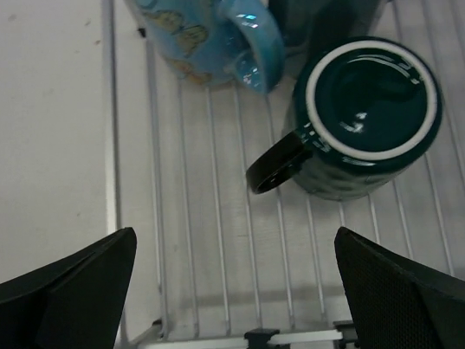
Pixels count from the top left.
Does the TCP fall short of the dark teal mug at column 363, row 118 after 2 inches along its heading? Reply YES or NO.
YES

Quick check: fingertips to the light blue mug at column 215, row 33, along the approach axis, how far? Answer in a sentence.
The approach-axis offset between the TCP and the light blue mug at column 215, row 33 is 5.3 inches.

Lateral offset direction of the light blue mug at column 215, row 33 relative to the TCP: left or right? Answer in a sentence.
To grasp the light blue mug at column 215, row 33, the jaws have to slide left.

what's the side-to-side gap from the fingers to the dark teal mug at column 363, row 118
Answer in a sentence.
The off-center distance of the dark teal mug at column 363, row 118 from the gripper centerline is 2.8 inches to the right.

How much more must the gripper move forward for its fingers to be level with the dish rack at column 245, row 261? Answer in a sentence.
Projected onto the approach axis, the distance from the fingertips to the dish rack at column 245, row 261 comes to 2.5 inches.

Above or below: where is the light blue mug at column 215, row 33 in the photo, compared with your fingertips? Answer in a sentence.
The light blue mug at column 215, row 33 appears above the fingertips in the photo.

